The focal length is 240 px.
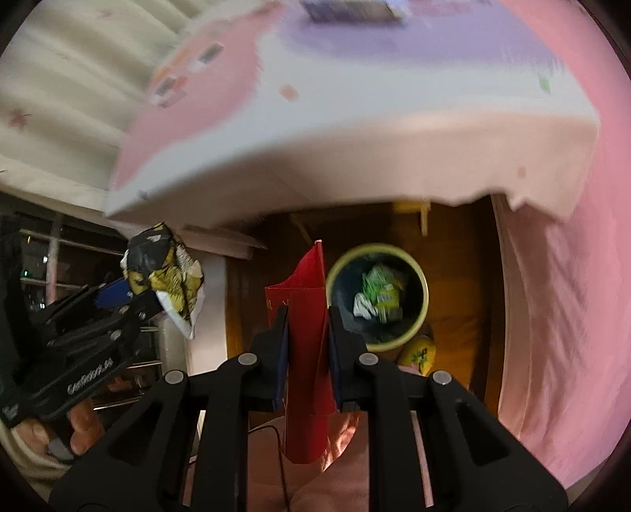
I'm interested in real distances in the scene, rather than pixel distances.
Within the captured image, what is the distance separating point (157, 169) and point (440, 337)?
0.80 m

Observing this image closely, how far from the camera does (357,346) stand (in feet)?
0.28

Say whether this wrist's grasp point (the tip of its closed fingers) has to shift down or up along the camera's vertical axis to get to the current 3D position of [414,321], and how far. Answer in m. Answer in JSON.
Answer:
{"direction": "down", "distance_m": 0.128}

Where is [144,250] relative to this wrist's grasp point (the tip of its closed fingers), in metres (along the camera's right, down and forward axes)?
(-0.121, -0.034, 0.017)

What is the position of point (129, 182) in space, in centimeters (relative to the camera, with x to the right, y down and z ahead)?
(-26.4, -9.4, 27.4)

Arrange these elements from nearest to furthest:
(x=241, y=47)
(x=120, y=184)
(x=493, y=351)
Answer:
(x=241, y=47) < (x=120, y=184) < (x=493, y=351)

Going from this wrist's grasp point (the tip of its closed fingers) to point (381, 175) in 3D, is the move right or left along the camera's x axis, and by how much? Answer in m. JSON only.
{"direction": "right", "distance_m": 0.057}

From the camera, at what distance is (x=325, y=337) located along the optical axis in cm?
9.7

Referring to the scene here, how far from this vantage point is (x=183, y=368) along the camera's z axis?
2.187 feet

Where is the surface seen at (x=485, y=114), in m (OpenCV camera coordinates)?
(0.119, -0.090, 0.113)

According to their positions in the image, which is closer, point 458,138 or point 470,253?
point 458,138

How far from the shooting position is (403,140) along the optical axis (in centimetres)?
14.4

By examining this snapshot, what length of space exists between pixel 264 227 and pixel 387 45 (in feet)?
2.69

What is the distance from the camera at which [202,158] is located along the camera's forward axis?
205 mm

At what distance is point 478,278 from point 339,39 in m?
0.73

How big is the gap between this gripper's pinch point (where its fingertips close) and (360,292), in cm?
57.1

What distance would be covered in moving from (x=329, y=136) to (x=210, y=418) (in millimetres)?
167

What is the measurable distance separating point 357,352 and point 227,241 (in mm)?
718

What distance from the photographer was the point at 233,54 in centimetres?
23.5

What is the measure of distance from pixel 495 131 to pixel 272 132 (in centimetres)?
16.8

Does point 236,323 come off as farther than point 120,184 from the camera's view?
Yes

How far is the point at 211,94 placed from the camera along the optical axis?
0.747 feet

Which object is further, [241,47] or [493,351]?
[493,351]

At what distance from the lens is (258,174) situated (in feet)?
0.62

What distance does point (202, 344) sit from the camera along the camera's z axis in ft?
2.38

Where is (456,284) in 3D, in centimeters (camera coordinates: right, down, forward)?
(45.0, 11.4, 64.1)

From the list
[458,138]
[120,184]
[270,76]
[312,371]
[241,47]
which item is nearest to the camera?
[312,371]
